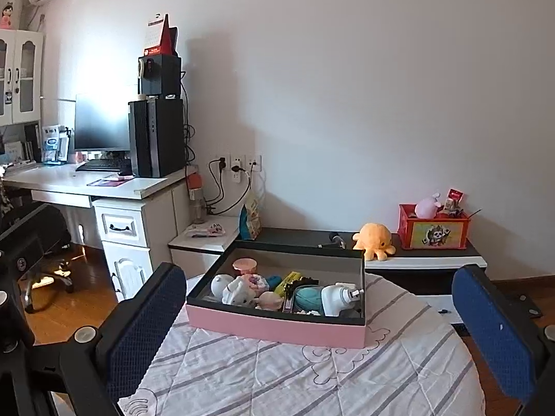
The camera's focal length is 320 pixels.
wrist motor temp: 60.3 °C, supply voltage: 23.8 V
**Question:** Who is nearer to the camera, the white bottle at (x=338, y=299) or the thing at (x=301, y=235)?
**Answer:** the white bottle

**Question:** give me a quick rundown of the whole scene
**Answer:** It's a room with a white desk on the left holding a monitor and a black computer tower. In front is a quilted cover with a pink-sided open box full of small items on it. Behind that, an orange octopus plush and a red box sit on a low unit against a plain wall.

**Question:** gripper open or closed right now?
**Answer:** Open

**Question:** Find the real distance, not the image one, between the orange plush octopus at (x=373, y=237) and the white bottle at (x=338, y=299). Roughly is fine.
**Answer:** 0.9 meters

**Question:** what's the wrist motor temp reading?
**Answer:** 60.3 °C

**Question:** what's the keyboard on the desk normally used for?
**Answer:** Typing on a computer

